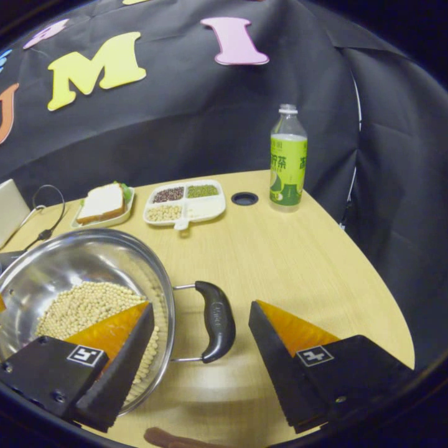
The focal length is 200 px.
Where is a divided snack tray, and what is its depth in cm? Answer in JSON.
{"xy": [200, 209], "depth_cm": 36.8}
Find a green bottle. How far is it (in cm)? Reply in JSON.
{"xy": [288, 134], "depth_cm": 25.7}
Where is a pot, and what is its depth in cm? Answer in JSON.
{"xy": [91, 254], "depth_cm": 24.5}
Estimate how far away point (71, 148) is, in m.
0.522
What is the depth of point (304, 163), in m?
0.287
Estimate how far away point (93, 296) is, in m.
0.224
